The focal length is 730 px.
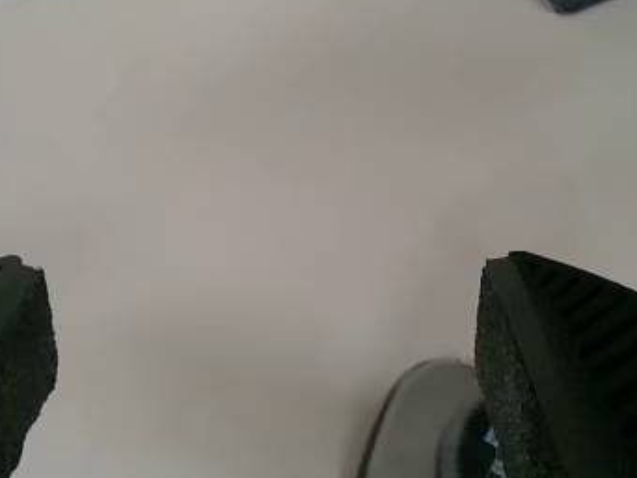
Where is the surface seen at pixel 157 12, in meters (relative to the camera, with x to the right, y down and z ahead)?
(-0.090, -0.127, 0.399)

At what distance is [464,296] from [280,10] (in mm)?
189

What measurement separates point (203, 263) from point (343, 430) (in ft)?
0.334

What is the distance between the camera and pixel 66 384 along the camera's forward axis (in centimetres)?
32.7

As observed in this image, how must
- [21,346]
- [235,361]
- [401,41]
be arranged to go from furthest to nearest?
[401,41] > [235,361] > [21,346]

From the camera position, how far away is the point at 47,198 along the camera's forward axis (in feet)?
1.170

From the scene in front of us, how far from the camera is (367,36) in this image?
15.87 inches

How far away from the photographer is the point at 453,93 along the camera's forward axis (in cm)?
39.4

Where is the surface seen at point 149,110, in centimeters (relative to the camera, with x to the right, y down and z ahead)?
(-8.8, -6.7, 37.8)

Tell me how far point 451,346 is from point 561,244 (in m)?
0.080

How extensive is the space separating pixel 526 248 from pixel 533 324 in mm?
274

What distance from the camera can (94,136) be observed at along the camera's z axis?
37.0 cm

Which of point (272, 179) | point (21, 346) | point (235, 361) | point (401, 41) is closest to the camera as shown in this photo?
point (21, 346)

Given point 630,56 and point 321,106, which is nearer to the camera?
point 321,106

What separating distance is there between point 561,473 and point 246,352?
0.872 ft

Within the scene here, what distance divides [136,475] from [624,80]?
1.074 ft

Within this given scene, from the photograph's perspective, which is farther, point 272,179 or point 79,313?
point 272,179

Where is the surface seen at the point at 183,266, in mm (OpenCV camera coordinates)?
(-65, 13, 349)

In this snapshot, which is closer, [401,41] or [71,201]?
[71,201]

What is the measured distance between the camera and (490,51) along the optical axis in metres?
0.405

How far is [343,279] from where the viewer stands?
353mm

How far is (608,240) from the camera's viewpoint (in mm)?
370

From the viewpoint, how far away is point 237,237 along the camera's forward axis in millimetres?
357
